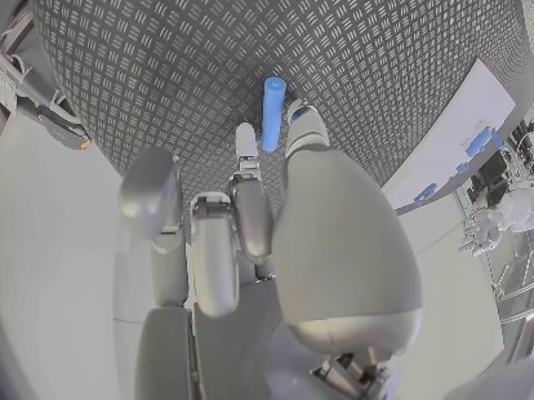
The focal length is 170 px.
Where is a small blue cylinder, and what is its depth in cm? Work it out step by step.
Position in the image: (272, 114)
Endpoints: (271, 151), (275, 77)
Size in pixels = sqrt((275 - 271)**2 + (151 - 77)**2) = 74 px
Physical size ~ 5.1 cm
Depth = focal length * physical size / size in pixels = 170 * 5.1 / 74 = 11.7 cm
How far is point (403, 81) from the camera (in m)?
0.131
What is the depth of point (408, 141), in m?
0.208
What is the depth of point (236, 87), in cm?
11.2
